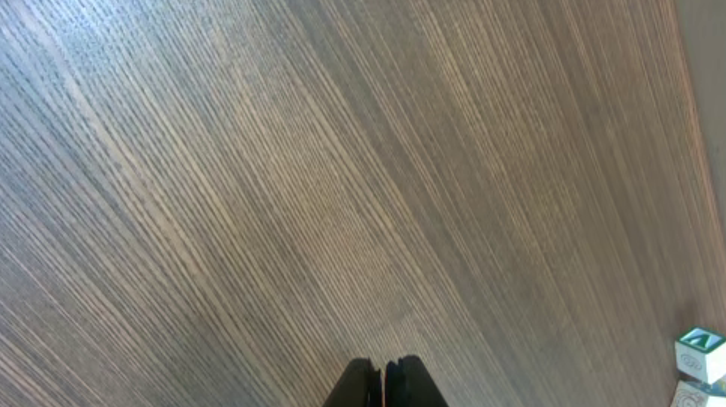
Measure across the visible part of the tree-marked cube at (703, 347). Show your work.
Actual span ~ 4.2 cm
Opposite edges: (703, 329), (703, 380)
Apparent span = 380 - 329 = 51 px
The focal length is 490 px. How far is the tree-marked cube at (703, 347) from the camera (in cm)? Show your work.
Distance = focal length * actual span / apparent span = 490 * 4.2 / 51 = 40.4 cm
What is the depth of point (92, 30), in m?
0.215
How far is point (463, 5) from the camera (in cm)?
28.8
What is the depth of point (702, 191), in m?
0.401
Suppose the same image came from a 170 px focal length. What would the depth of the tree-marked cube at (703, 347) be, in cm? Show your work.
Distance = focal length * actual span / apparent span = 170 * 4.2 / 51 = 14.0 cm
